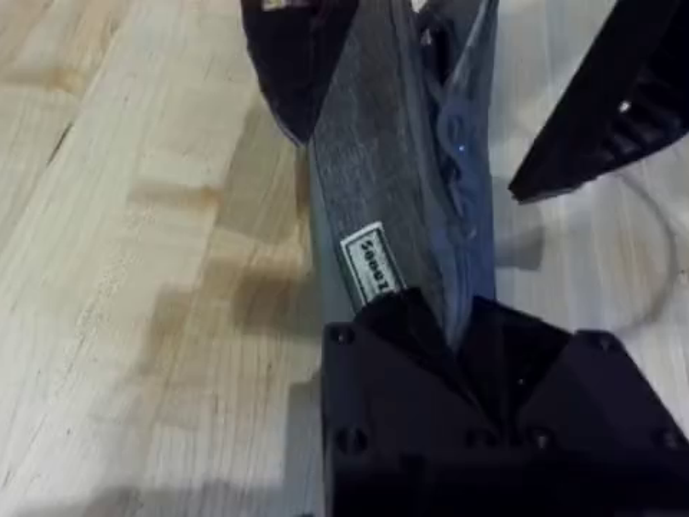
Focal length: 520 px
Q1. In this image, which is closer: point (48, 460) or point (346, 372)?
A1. Point (346, 372)

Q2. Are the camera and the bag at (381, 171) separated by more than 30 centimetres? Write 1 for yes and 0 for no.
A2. 0

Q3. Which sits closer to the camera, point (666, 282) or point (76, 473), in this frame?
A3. Point (76, 473)

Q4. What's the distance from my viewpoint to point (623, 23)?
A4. 13.7 centimetres

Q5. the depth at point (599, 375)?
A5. 14.8 centimetres

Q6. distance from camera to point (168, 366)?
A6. 22.5 centimetres

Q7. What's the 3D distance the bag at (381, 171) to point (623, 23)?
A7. 8.9 centimetres

